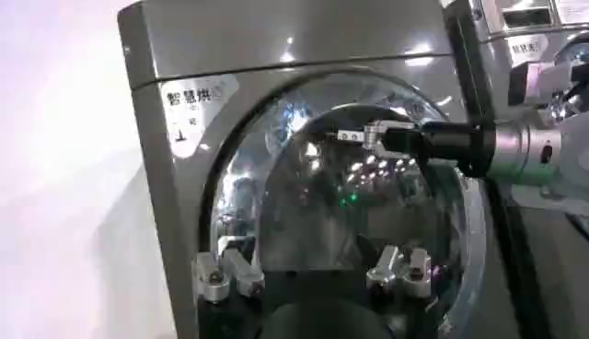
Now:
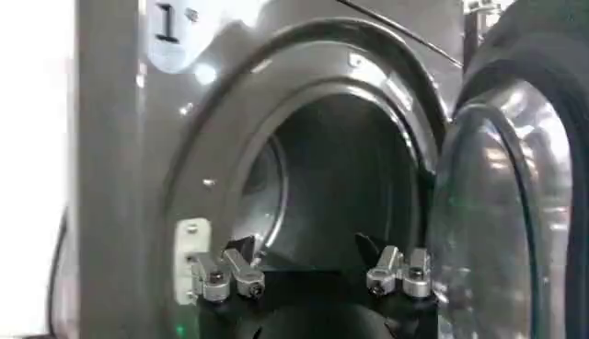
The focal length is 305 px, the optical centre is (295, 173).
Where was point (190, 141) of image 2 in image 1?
[206, 192]
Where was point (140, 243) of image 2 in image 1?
[191, 256]
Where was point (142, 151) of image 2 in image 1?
[181, 205]
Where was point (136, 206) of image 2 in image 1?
[185, 236]
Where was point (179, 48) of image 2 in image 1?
[189, 141]
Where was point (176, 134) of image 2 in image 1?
[197, 190]
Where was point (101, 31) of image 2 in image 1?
[151, 146]
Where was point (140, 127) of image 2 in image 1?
[177, 192]
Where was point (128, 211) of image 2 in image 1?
[181, 239]
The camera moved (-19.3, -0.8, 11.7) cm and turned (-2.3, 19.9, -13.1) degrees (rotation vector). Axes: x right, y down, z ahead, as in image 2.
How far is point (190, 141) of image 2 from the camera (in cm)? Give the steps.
Same point in image 1: (206, 192)
Lens distortion: small
With the camera's turn undone = (206, 192) rotated by (2.3, -19.9, 13.1) degrees = (72, 144)
Shift in x = 72 - 190 = -118 px
Pixels from centre = 72 - 295 = -223 px
Depth = (focal length × move right - pixels from centre × move ahead) / shift = (305 × (-19.3) - (-223) × 11.7) / (-118) = (-5886.5 - (-2609.1)) / (-118) = -3277.4 / (-118) = 27.8 cm
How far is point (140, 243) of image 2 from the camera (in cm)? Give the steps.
Same point in image 1: (191, 256)
Lens distortion: small
With the camera's turn undone = (191, 256) rotated by (2.3, -19.9, 13.1) degrees = (33, 215)
Shift in x = 33 - 140 = -107 px
Pixels from centre = 33 - 295 = -262 px
Depth = (focal length × move right - pixels from centre × move ahead) / shift = (305 × (-19.3) - (-262) × 11.7) / (-107) = (-5886.5 - (-3065.4)) / (-107) = -2821.1 / (-107) = 26.4 cm
